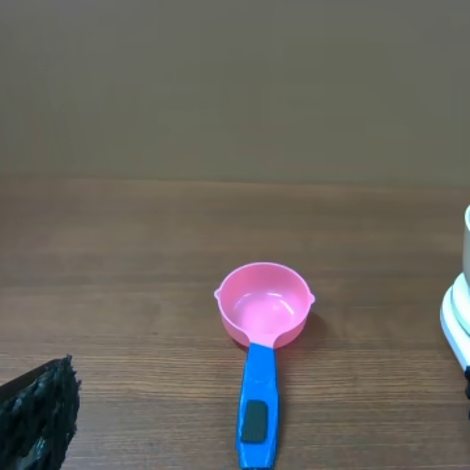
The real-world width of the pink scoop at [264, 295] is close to 8 cm.
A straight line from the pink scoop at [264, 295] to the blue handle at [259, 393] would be 11 cm long.
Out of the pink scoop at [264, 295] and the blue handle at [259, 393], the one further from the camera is the pink scoop.
